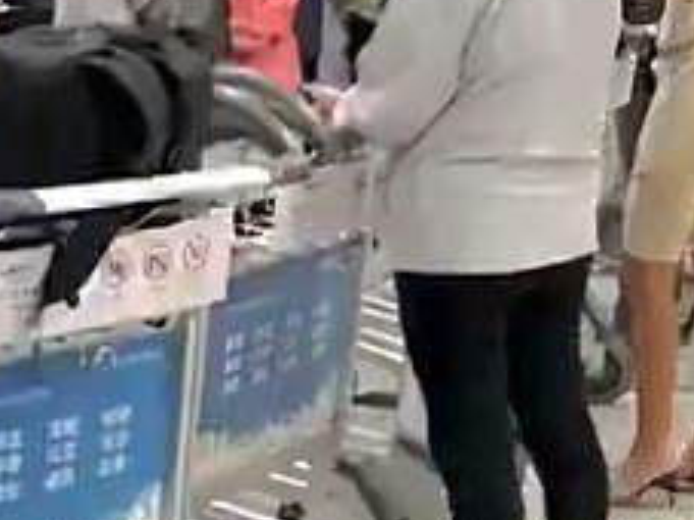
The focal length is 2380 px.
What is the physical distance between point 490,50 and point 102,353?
68 centimetres

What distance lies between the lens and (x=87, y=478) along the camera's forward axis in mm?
2846

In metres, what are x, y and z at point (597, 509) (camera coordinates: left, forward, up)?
(-0.36, 3.41, -0.36)

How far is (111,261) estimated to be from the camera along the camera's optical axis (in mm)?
2663

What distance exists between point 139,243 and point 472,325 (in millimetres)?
643

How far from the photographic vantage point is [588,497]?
11.1 ft

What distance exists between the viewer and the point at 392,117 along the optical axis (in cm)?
312

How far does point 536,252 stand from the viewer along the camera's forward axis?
10.4ft

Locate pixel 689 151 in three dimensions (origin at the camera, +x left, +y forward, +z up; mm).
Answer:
(-607, 4197, 192)

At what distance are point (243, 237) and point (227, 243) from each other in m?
0.48

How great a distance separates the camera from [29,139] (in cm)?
264

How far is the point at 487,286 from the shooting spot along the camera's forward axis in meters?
3.16

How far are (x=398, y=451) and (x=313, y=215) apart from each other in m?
0.61

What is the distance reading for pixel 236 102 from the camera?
10.8ft

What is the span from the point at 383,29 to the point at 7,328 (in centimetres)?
78

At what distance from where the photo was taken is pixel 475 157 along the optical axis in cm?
313

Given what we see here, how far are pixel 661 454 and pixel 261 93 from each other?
4.74 ft

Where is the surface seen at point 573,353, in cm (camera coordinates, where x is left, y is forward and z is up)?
(-32, 335, -13)
